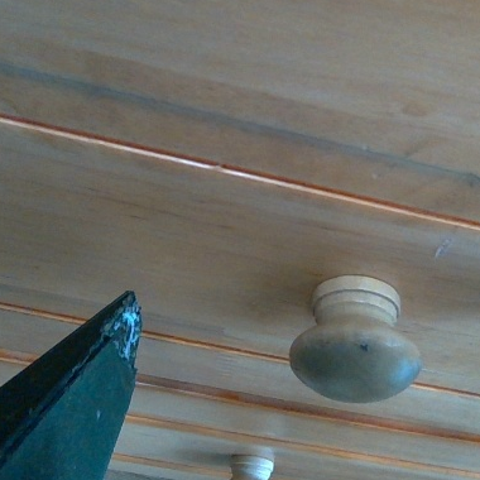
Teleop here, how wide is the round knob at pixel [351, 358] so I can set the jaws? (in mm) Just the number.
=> 21
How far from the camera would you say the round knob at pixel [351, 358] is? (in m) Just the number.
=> 0.091
